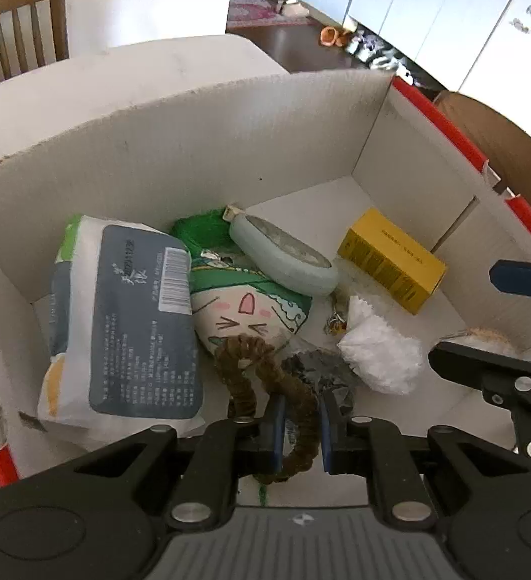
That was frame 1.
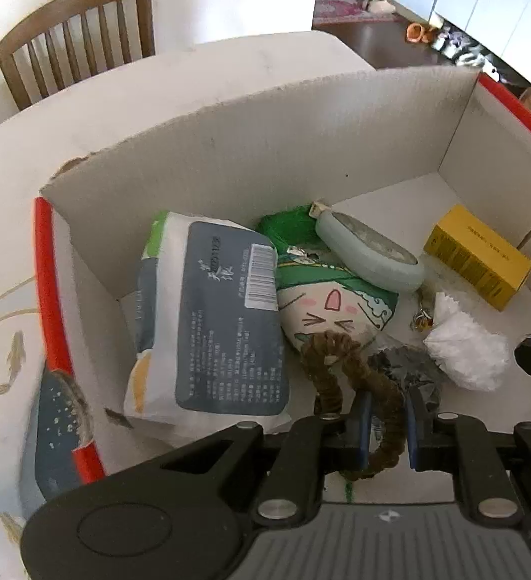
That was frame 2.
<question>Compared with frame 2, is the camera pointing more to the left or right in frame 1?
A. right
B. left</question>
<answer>A. right</answer>
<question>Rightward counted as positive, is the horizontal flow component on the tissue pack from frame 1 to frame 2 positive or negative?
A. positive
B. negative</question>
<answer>A. positive</answer>
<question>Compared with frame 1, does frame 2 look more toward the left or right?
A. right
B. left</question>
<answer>B. left</answer>
